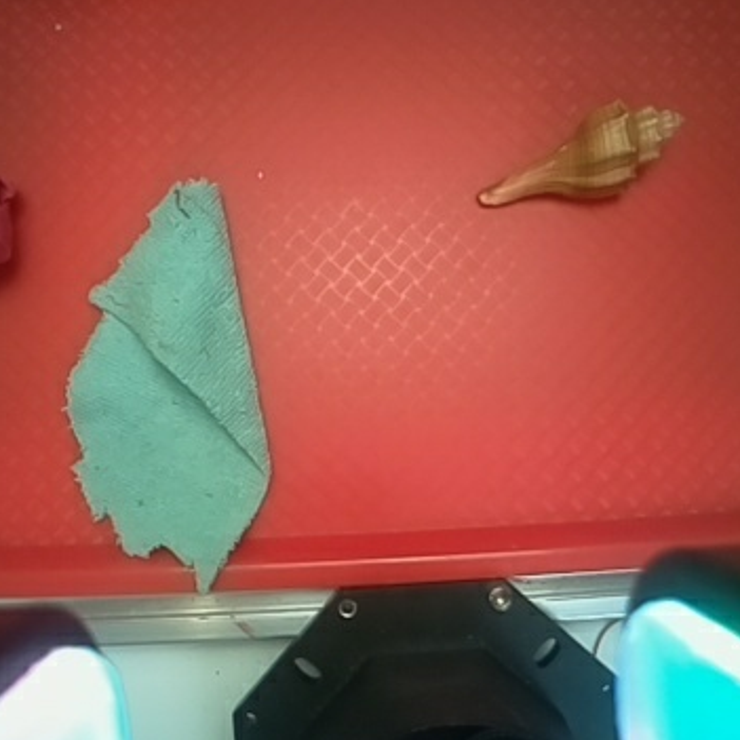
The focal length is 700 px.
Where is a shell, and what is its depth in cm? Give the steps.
Position in the image: (587, 157)
Endpoints: (568, 142), (607, 197)
Size in pixels = √((607 - 568)² + (197 - 142)²) = 67 px
True size ≈ 2.8 cm
Depth = focal length · true size / size in pixels = 700 · 2.8 / 67 = 29.3 cm
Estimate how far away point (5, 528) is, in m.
0.286
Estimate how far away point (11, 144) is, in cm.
29.5
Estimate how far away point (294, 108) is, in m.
0.299
